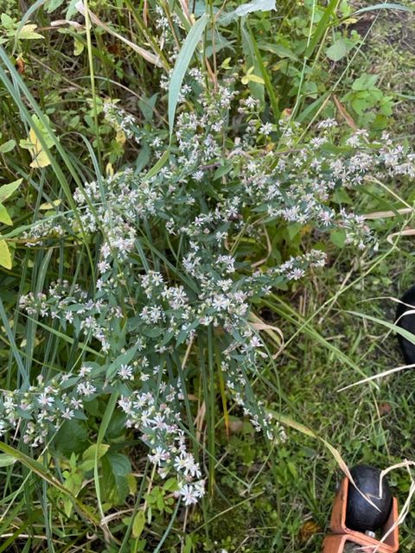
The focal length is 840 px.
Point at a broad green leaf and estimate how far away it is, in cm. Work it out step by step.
Position in the image: (183, 66)
Edge pixels: (170, 136), (204, 14)
Span in pixels = √((204 - 170)² + (136 - 14)²) = 127 px
Physical span ≈ 9.5 cm
Depth = focal length × physical span / span in pixels = 840 × 9.5 / 127 = 62.8 cm
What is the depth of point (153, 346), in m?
0.73
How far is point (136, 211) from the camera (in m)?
0.73
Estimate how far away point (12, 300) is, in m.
0.81
